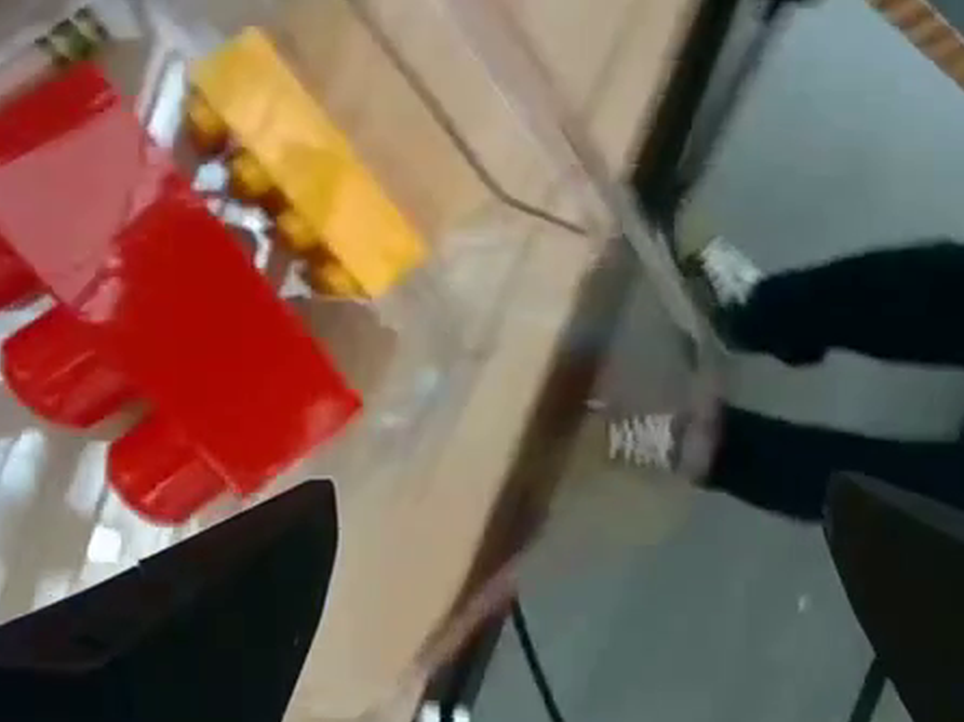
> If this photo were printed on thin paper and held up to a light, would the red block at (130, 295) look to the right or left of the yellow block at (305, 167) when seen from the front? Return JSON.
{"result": "left"}
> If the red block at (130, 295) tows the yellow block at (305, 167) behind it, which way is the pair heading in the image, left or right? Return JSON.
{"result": "left"}
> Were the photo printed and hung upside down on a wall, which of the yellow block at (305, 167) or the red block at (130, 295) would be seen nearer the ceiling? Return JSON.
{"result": "the red block"}
